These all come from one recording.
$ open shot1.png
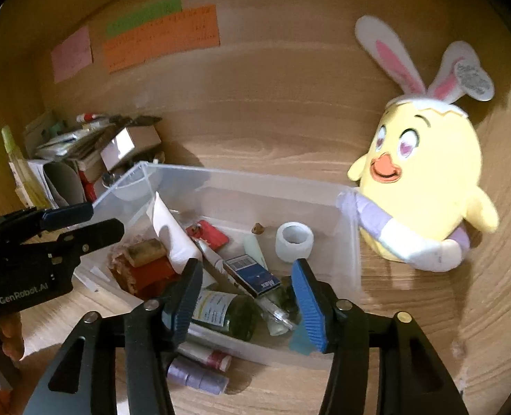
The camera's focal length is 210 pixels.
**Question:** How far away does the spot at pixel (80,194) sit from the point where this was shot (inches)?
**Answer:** 10.2 inches.

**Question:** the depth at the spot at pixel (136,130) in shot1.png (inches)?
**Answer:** 10.3 inches.

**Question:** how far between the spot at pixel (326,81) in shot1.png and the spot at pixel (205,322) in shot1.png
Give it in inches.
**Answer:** 11.2 inches.

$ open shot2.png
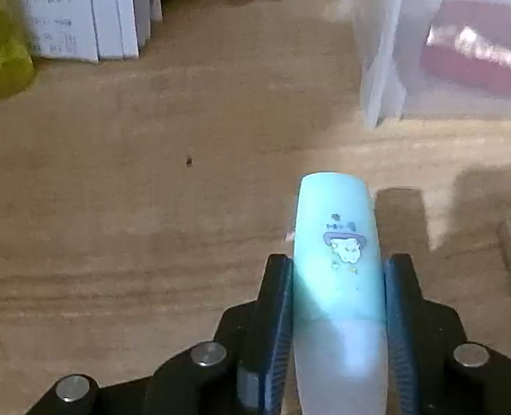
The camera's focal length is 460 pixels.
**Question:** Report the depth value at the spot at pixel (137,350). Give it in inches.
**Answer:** 6.0 inches.

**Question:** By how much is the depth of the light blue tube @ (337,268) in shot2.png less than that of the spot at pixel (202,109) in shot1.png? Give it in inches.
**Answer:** 6.5 inches.

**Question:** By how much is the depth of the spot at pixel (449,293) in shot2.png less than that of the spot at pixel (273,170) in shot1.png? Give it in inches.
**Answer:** 6.5 inches.

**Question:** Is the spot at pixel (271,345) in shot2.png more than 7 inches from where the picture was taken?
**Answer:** No.

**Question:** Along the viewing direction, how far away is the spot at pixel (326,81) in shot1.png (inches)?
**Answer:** 8.8 inches.

